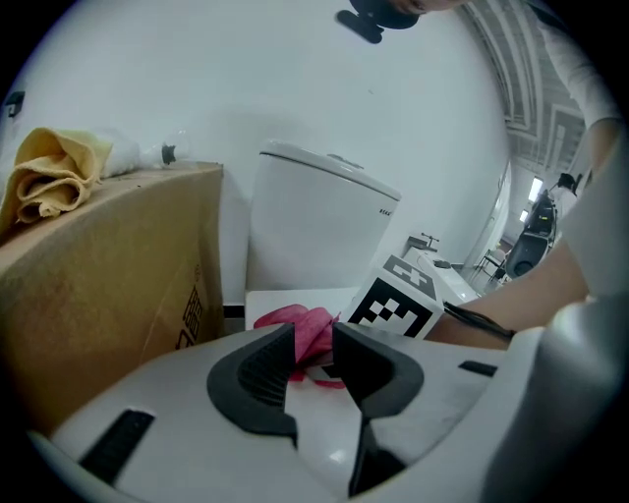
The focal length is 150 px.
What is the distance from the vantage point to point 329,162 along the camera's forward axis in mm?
248

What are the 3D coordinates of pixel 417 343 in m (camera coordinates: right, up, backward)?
(0.059, -0.053, -0.067)

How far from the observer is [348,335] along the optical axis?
9.0 centimetres

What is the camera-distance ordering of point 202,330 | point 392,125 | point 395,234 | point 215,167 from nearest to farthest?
point 202,330
point 215,167
point 392,125
point 395,234

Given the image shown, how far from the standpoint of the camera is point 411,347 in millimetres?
64

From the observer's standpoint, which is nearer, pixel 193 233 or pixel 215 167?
pixel 193 233

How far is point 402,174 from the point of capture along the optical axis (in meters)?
0.564

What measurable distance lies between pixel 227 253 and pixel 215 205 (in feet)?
0.648

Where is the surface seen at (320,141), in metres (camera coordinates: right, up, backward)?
(0.022, 0.347, -0.407)

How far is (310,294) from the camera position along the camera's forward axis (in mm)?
341

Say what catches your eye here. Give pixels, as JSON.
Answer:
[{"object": "yellow cloth", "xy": [48, 182]}]

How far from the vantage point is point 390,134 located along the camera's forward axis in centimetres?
45.3

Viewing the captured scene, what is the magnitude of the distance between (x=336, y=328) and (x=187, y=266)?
25.1cm

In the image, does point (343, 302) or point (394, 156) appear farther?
point (394, 156)

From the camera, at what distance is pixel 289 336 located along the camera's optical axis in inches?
3.97

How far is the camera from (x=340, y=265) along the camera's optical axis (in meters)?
0.400

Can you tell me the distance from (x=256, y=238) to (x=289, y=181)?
0.128 meters

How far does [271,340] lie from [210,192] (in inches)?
13.69
